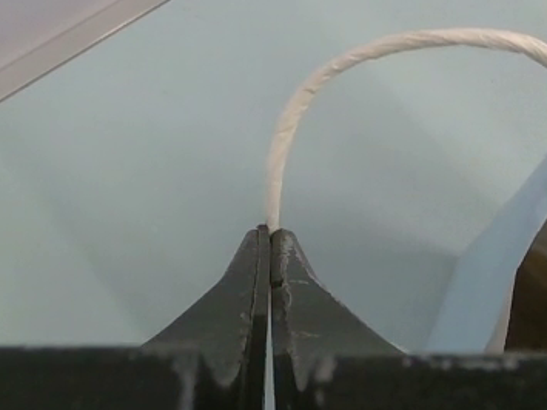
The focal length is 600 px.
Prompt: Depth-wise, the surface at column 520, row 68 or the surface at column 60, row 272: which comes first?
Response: The surface at column 60, row 272.

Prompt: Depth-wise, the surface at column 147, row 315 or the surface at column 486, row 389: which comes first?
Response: The surface at column 486, row 389.

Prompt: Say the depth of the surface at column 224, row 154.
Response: 0.429 m.

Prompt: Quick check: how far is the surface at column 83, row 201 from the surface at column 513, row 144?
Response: 0.321 m.

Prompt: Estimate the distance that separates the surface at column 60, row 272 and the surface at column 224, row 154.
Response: 0.134 m.

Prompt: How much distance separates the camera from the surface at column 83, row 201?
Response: 0.406 m.

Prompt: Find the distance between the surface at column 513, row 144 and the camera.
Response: 0.461 m.

